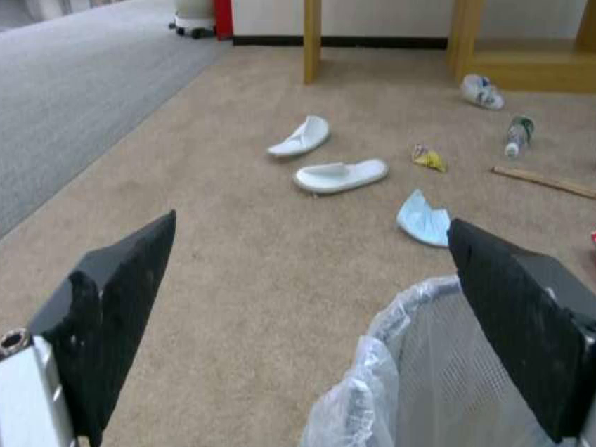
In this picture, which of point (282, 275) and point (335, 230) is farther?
point (335, 230)

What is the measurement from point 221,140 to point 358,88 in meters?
0.636

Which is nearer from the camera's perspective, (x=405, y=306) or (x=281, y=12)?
(x=405, y=306)

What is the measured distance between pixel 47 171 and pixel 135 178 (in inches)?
11.62

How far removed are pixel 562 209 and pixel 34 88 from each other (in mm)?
2075

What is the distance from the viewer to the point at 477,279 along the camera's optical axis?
4.20 inches

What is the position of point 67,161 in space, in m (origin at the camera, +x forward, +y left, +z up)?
(1.053, 0.710, 0.145)

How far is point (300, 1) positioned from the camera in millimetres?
1964

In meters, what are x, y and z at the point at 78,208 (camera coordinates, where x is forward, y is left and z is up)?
(0.858, 0.551, 0.029)

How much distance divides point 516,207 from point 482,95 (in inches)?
22.38

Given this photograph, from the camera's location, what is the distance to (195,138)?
114.1cm

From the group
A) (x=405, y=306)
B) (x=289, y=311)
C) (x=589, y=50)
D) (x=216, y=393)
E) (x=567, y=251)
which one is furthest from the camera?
(x=589, y=50)

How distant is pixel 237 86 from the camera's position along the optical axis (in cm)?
153.4

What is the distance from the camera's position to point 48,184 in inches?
37.61

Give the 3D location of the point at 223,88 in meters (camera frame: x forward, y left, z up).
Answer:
(1.523, 0.321, 0.446)

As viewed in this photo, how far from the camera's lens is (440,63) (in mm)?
1686

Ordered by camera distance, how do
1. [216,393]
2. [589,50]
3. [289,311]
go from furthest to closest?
[589,50], [289,311], [216,393]

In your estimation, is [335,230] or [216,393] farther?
[335,230]

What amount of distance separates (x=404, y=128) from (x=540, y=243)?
1.729 feet

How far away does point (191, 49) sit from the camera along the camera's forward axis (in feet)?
6.815

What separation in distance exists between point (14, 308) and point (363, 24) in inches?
73.87

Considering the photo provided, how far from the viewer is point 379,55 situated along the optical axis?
183.3cm

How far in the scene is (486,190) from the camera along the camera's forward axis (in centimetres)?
85.5
